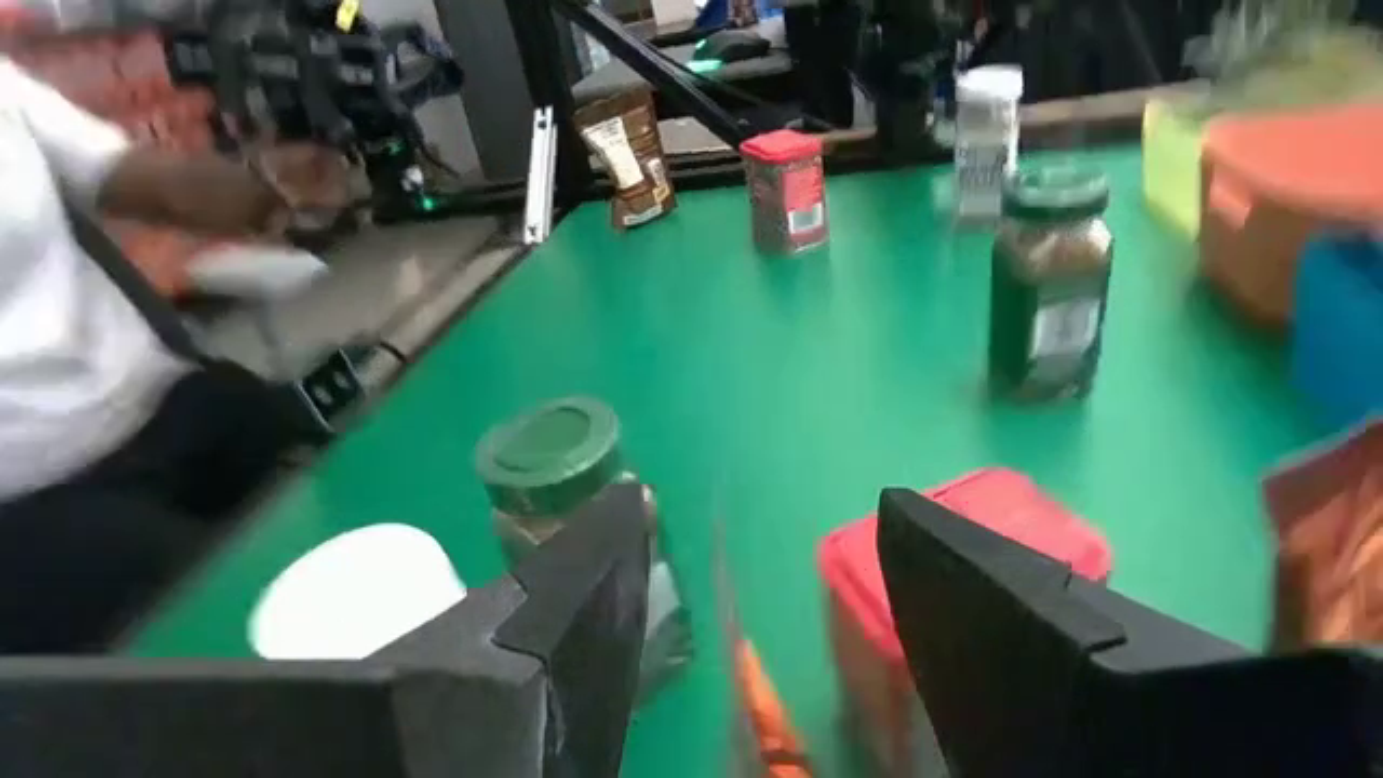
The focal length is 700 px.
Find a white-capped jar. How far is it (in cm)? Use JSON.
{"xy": [986, 85], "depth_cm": 50.4}
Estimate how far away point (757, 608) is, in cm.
27.7
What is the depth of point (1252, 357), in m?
0.353
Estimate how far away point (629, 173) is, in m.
0.665
